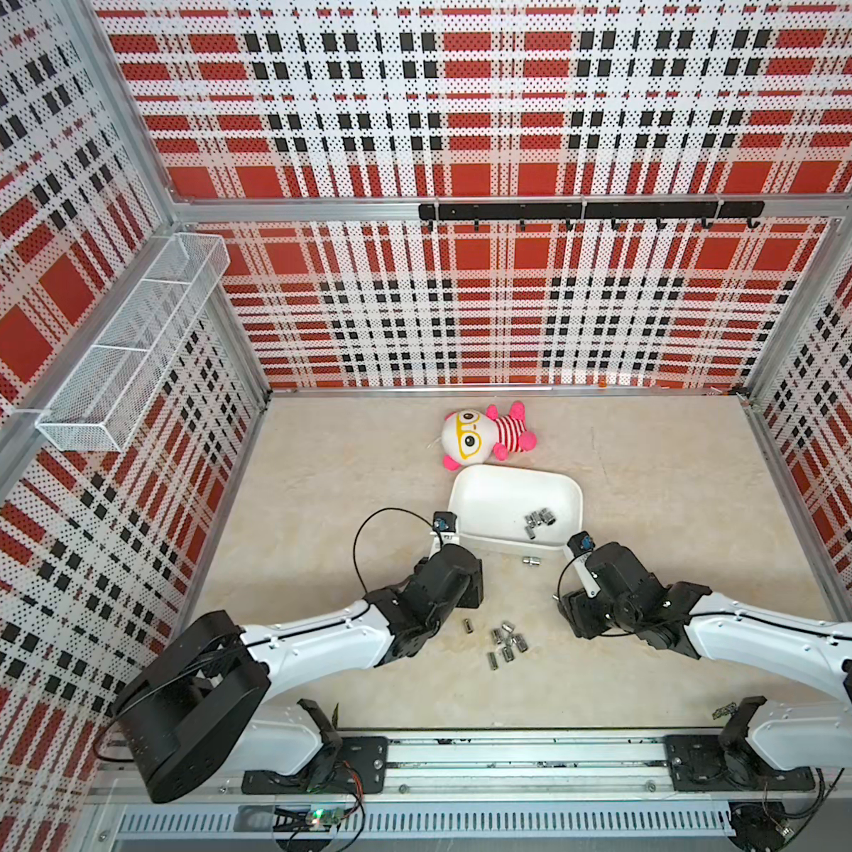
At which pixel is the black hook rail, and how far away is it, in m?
(473, 213), 0.898 m
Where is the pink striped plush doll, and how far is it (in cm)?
(469, 437), 105.3 cm
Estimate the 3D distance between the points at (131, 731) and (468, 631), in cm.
52.1
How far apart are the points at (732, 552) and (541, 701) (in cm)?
45.3
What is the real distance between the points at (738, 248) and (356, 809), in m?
1.138
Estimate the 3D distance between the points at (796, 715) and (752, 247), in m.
0.816
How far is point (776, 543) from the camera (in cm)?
98.4
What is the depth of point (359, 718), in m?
0.800
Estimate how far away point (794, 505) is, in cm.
107.8
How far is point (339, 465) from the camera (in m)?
1.101
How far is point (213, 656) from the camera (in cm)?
48.3
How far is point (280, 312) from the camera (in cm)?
111.3
